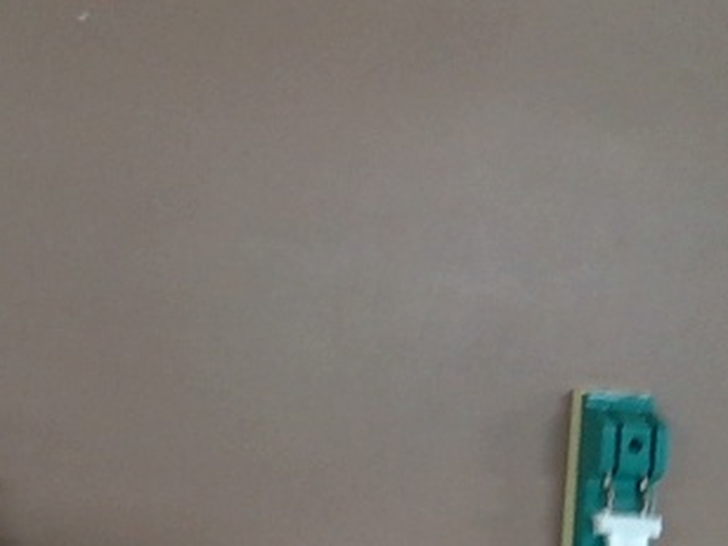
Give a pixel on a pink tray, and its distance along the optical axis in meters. Not in the image
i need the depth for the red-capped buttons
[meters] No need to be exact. Not in frame
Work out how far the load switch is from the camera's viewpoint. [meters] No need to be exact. 0.55
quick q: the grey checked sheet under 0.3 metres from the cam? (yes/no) No grey checked sheet in view
